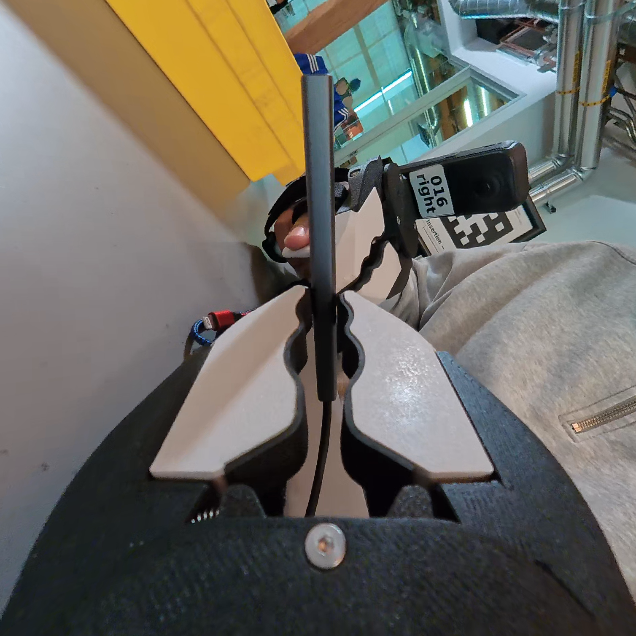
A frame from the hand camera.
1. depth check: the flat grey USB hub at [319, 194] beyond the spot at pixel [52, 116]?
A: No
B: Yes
A
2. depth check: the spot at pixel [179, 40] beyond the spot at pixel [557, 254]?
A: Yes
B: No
B
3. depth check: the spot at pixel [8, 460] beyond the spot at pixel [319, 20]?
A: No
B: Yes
A
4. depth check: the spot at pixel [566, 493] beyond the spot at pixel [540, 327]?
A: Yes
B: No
B
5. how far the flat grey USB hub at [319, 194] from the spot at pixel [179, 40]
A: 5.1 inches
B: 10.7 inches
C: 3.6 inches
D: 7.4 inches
B
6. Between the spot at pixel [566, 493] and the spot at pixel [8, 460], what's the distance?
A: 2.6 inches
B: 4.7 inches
B
